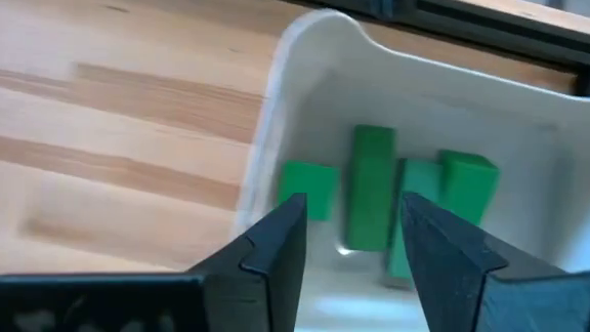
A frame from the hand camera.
Prompt: A tight bounding box around the green block near column 373, row 146 must grow to also include the green bar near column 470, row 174. Which side edge has to be pushed outward, the left or right one?
Response: Right.

Prompt: If this image were spun half a turn, would the gripper appear right of the green bar?
Response: Yes.

Prompt: To move the white bin near column 563, row 142 closer to the middle of the picture, which way would it have to go, right or left?
Response: Left.

